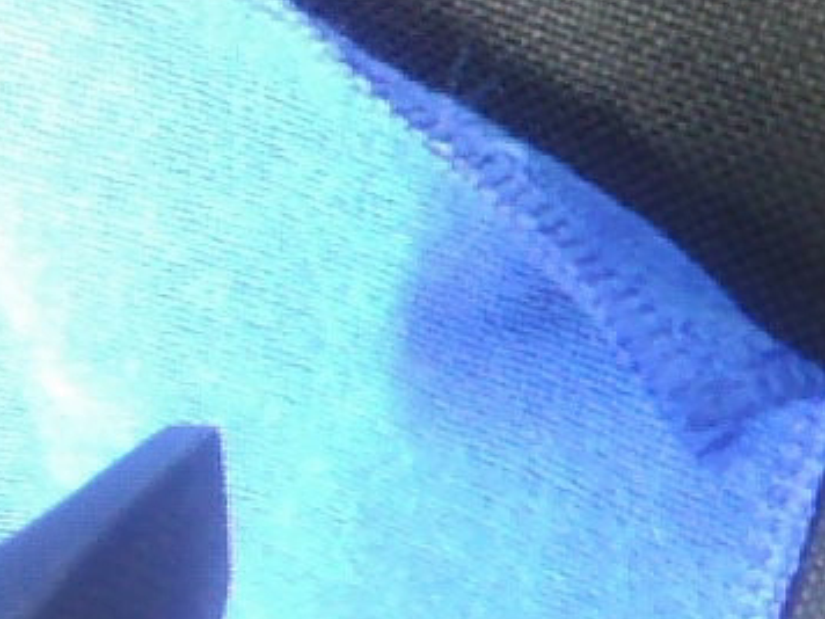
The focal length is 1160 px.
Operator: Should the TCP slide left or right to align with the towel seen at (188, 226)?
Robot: Left.
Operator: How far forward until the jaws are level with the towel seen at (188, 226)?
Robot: Approx. 2.9 cm.
